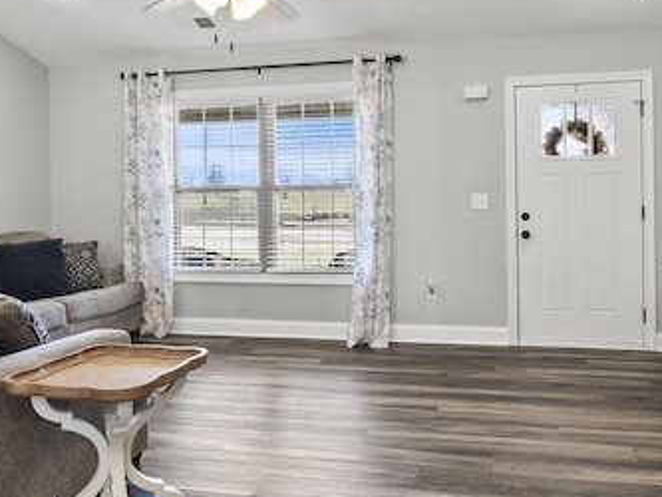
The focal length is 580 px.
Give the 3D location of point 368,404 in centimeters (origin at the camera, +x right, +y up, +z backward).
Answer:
(23, -87, -337)

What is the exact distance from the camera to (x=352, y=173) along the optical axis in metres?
4.73

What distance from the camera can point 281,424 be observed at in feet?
10.3

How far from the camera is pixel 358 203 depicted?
4.60 metres

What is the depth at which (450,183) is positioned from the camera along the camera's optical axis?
4517 mm

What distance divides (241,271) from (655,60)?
3.69 m

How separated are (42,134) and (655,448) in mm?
5358

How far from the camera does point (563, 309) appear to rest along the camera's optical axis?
436 cm

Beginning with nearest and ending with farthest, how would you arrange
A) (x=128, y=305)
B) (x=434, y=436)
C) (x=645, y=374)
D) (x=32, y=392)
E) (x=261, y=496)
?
(x=32, y=392) → (x=261, y=496) → (x=434, y=436) → (x=645, y=374) → (x=128, y=305)

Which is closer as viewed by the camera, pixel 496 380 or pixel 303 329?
pixel 496 380

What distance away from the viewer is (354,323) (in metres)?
4.61

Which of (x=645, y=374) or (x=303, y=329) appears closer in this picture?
(x=645, y=374)

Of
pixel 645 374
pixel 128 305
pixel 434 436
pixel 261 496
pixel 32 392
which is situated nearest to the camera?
pixel 32 392

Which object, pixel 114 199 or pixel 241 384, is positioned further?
pixel 114 199

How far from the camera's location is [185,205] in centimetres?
526

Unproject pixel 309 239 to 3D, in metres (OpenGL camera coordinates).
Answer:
(-0.17, 0.09, -4.94)

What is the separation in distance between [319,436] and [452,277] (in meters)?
2.04

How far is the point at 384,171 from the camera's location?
4.55 metres

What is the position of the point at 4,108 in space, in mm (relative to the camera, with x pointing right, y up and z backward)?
(-2709, 1194, -5078)

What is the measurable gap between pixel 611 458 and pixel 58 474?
2226 millimetres

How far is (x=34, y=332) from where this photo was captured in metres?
2.29

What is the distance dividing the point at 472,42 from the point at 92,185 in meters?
3.57

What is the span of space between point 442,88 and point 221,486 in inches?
128
